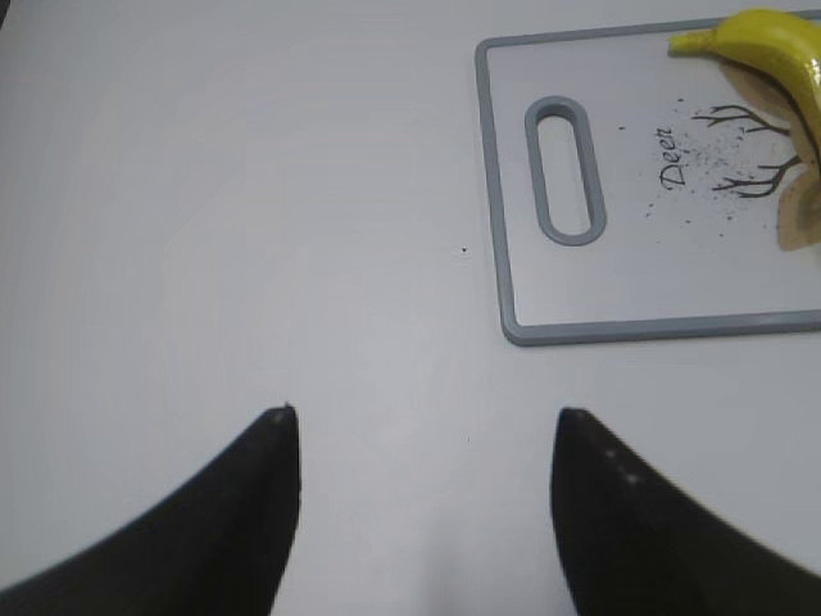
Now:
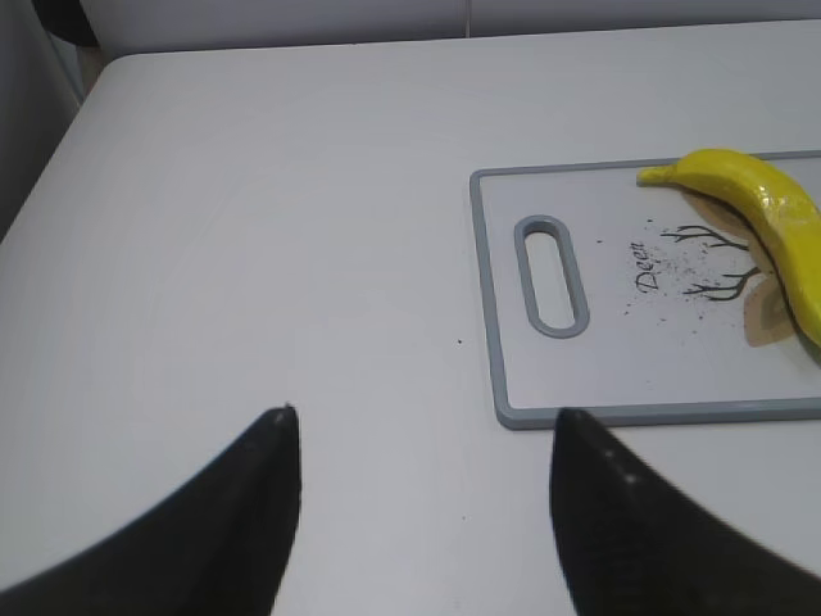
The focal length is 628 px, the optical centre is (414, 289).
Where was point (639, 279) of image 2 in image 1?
[664, 173]
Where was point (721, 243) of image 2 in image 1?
[760, 126]
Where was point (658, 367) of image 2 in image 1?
[679, 277]
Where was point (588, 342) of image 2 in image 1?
[604, 249]
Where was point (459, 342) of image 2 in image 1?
[464, 249]
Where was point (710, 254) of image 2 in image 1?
[745, 141]
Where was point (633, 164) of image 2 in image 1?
[666, 28]
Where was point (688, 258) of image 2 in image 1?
[720, 146]
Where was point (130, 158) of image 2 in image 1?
[87, 32]
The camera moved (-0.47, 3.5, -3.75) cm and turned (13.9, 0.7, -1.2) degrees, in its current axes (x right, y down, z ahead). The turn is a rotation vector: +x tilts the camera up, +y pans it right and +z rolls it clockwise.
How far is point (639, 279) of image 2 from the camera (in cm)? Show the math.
In image 1: (664, 173)
Lens distortion: small
With the camera's turn undone = (664, 173) rotated by (-13.9, -0.7, 1.2) degrees = (652, 332)
Disparity in y = 332 − 279 = 53 px
Pixels from centre = 332 − 289 = 43 px
Depth = (focal length × move down − pixels from centre × move ahead) / disparity = (628 × 3.5 − 43 × (-3.75)) / 53 = (2198 − (-161.25)) / 53 = 2359.25 / 53 = 44.5 cm
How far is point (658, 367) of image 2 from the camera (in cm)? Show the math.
In image 1: (679, 277)
Lens distortion: small
With the camera's turn undone = (679, 277) rotated by (-13.9, -0.7, 1.2) degrees = (675, 437)
Disparity in y = 437 − 367 = 70 px
Pixels from centre = 437 − 289 = 148 px
Depth = (focal length × move down − pixels from centre × move ahead) / disparity = (628 × 3.5 − 148 × (-3.75)) / 70 = (2198 − (-555)) / 70 = 2753 / 70 = 39.3 cm
